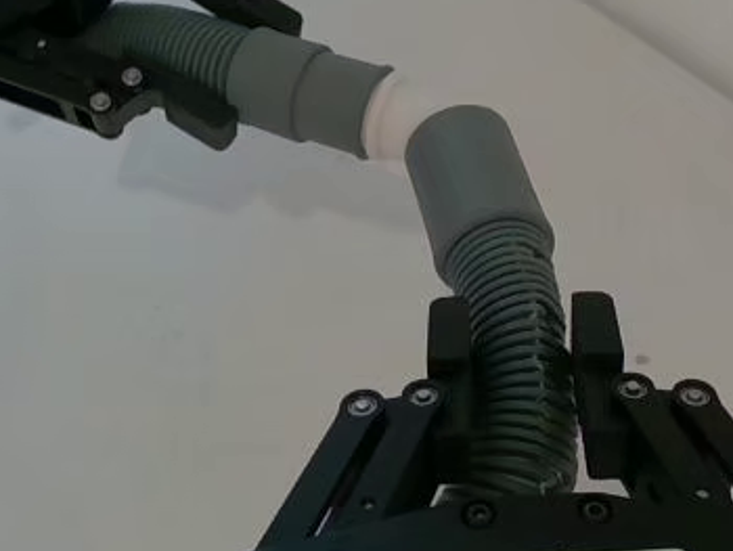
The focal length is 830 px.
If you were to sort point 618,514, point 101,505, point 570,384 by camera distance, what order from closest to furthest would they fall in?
point 618,514
point 570,384
point 101,505

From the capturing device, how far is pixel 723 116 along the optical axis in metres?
0.442

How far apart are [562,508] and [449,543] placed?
17 millimetres

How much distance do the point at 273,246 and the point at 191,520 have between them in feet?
0.415

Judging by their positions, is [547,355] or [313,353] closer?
[547,355]

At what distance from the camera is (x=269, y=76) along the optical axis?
0.696 feet

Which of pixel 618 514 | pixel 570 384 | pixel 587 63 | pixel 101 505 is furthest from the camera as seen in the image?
pixel 587 63

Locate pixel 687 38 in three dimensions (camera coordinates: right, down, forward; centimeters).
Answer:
(19.8, -14.7, 48.1)

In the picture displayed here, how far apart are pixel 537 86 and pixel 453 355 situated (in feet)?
1.067

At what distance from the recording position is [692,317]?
35.3 cm

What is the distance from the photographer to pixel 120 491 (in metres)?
0.308

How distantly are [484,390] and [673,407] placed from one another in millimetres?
37

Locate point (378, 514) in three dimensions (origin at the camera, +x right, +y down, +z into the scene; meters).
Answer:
(0.002, 0.037, 0.132)

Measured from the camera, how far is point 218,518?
297mm

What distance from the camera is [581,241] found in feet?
1.244

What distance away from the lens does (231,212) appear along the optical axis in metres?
0.390

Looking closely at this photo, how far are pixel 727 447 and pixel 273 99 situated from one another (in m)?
0.137

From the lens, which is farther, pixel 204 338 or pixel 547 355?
pixel 204 338

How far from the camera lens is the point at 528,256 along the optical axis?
17.2cm

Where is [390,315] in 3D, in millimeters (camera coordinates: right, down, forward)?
(11, 17, 350)

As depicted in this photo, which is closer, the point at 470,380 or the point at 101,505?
the point at 470,380

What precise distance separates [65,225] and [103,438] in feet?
0.363

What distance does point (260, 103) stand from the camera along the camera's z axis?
215mm
